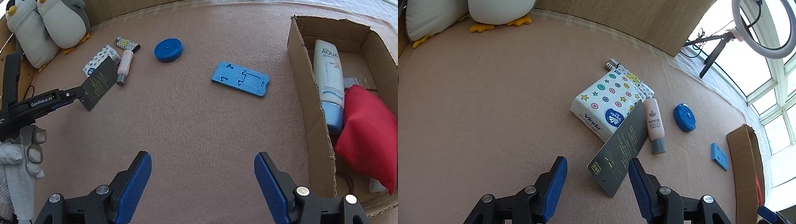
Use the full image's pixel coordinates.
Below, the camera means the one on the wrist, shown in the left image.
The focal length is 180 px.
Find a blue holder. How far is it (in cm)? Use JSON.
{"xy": [240, 78], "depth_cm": 24.0}
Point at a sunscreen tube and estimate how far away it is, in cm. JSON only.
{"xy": [328, 80], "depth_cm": 18.0}
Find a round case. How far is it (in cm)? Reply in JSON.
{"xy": [168, 49], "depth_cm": 28.5}
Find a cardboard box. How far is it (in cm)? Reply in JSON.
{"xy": [297, 45], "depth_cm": 19.6}
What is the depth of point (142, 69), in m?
0.293
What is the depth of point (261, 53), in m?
0.262
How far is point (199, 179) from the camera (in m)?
0.194
